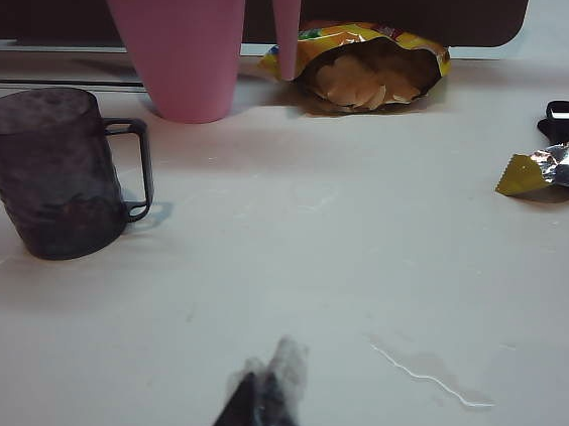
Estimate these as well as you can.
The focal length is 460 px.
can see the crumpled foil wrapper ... yes
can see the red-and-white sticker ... no
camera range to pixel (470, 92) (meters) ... 0.563
